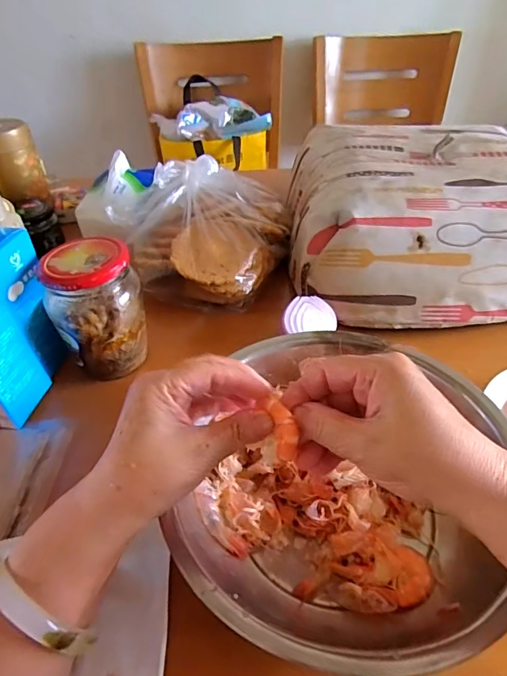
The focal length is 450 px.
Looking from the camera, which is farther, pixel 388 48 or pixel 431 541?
pixel 388 48

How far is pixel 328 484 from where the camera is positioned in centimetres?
35.3

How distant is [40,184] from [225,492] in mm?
571

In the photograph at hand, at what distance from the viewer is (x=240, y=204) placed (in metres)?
0.566

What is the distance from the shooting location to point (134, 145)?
60.31 inches

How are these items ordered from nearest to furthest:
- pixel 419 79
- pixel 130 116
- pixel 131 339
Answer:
pixel 131 339 < pixel 419 79 < pixel 130 116

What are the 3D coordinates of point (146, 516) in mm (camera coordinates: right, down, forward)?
(-60, 100, 252)

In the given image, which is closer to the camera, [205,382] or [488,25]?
[205,382]

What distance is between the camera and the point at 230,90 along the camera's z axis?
1.287 m

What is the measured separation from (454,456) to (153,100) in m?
1.291

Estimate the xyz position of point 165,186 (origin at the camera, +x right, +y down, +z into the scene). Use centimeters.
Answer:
(-11.3, -19.5, 57.5)

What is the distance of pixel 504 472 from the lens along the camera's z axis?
0.712 feet

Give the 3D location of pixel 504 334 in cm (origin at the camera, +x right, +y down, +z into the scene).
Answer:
(30.1, -0.4, 53.5)

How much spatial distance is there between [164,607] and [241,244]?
370 millimetres

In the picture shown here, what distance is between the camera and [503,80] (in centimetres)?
134.5

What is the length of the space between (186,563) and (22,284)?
29.5 centimetres

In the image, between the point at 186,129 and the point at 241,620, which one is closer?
the point at 241,620

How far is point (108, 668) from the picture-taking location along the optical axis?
0.947 feet

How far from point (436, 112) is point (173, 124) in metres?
0.758

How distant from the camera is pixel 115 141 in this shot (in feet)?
4.981

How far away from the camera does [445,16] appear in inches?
51.74

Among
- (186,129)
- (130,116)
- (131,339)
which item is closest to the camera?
(131,339)

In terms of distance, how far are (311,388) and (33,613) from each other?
7.69 inches
